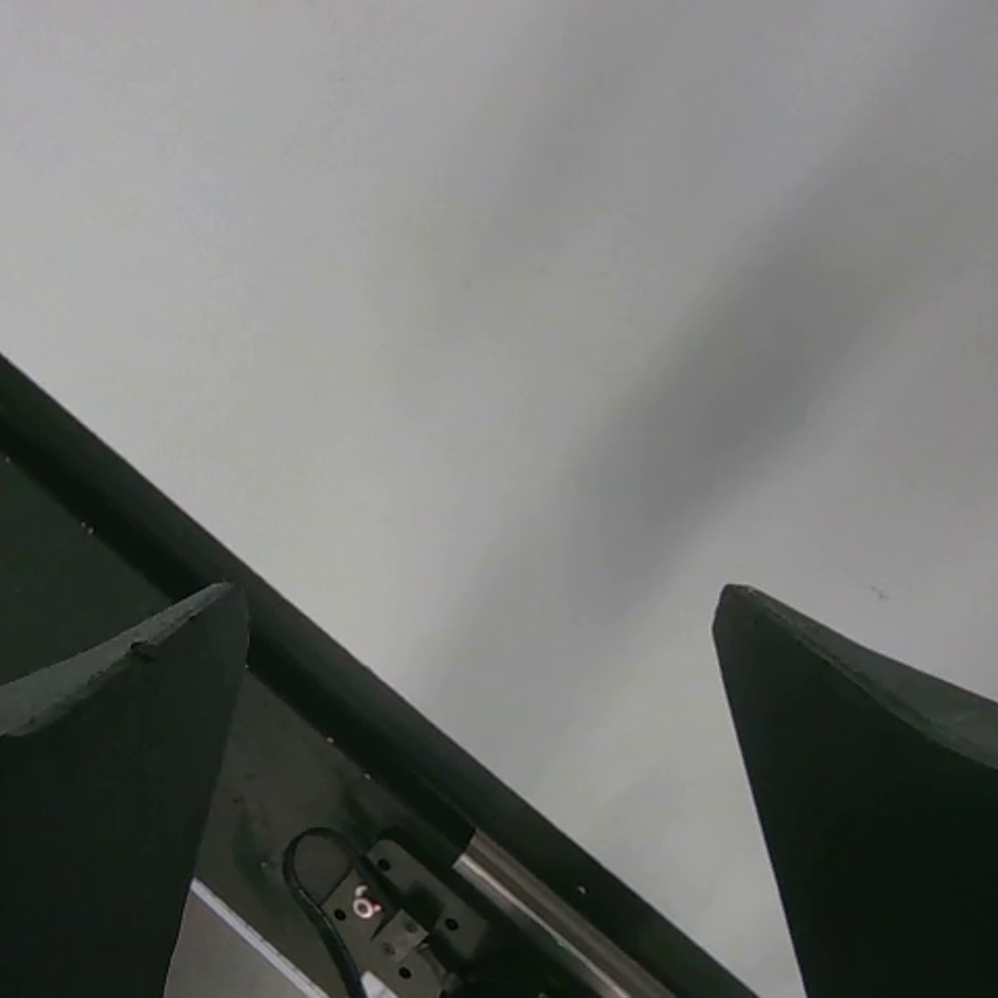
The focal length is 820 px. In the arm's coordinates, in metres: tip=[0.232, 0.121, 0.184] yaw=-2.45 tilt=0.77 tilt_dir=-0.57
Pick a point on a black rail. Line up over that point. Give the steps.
Black rail: at (23, 502)
Spot straight below the gripper: (615, 475)
Offset right in the picture: about -0.293 m
Offset up in the picture: about -0.022 m
Picture right, in the arm's axes = (cos(yaw), sin(yaw)) = (cos(-2.45), sin(-2.45)) = (-0.770, -0.638)
Picture up, in the arm's axes = (-sin(yaw), cos(yaw)) = (0.638, -0.770)
Move = offset right * picture right + offset up * picture up = -0.293 * (-0.770, -0.638) + (-0.022) * (0.638, -0.770) = (0.212, 0.204) m
Goal = tip + move = (0.232, 0.121) + (0.212, 0.204) = (0.444, 0.325) m
Length of the move = sqrt(0.212^2 + 0.204^2) = 0.294 m
Lined up already (within 0.02 m)? 0.294 >= 0.02, so no
